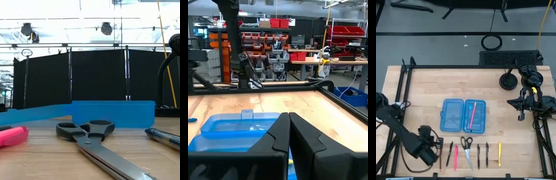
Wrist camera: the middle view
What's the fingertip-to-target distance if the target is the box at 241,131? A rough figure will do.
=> 329 mm
